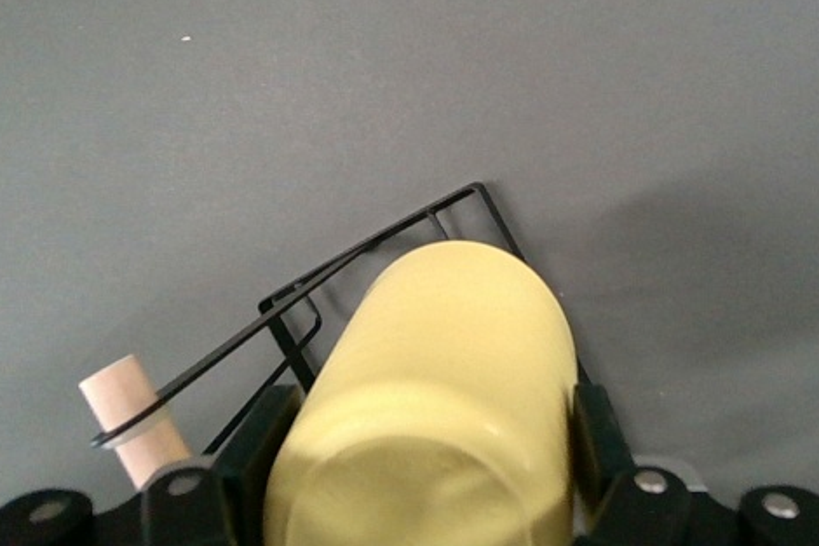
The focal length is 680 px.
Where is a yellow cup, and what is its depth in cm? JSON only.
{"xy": [420, 480], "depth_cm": 11.8}
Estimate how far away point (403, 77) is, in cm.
32.0
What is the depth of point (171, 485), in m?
0.113
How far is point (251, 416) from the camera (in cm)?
14.2
